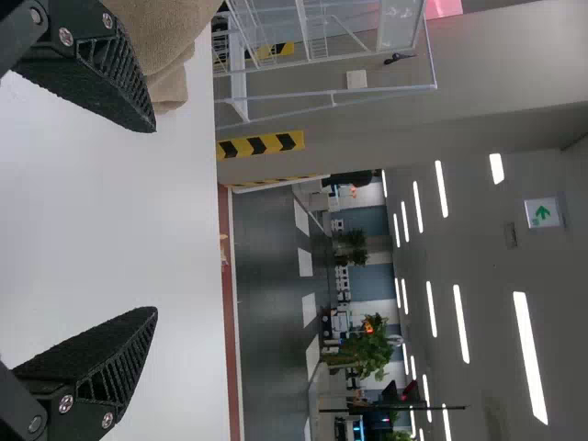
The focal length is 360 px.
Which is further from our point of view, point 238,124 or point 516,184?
point 516,184

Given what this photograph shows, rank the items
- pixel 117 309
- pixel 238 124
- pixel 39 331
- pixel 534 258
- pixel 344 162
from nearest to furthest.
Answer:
pixel 39 331 < pixel 117 309 < pixel 238 124 < pixel 344 162 < pixel 534 258

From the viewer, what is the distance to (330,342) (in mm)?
9017

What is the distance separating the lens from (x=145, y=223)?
0.424 meters

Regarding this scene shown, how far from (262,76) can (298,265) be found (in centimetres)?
456.4

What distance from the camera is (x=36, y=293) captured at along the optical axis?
0.271 metres

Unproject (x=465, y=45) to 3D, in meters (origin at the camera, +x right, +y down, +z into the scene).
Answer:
(1.011, -1.049, 2.171)

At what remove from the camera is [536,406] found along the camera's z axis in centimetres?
363.4

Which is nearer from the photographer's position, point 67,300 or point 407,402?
point 67,300

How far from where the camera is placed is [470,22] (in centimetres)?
218.9

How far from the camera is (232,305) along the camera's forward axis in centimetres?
304.2

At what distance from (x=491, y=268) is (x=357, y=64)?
3.493m

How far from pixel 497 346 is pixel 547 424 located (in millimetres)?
1190

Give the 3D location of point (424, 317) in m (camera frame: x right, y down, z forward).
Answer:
(3.166, 2.484, 9.018)

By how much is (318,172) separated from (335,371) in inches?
277.88

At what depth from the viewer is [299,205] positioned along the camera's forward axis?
304.41 inches

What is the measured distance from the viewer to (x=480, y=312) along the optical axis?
516.7cm

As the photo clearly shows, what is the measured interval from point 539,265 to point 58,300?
12.805ft

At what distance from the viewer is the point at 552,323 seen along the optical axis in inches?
126.60

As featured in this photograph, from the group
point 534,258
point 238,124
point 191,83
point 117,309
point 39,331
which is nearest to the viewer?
point 39,331

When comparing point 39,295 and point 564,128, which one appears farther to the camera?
point 564,128

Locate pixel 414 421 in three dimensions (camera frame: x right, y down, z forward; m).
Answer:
(2.747, 4.798, 8.459)

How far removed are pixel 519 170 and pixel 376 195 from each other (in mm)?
6005
